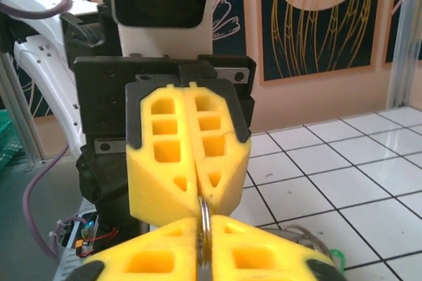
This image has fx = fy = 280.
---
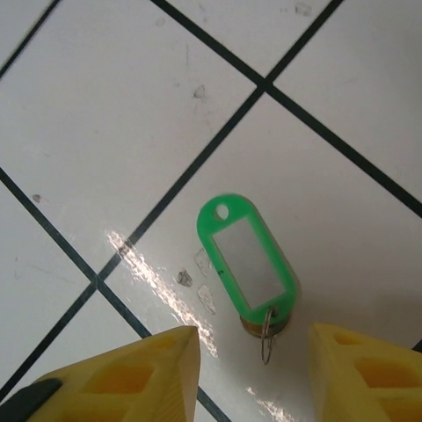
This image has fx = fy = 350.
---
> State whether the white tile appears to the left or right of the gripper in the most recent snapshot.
Right
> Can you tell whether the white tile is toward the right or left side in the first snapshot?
Right
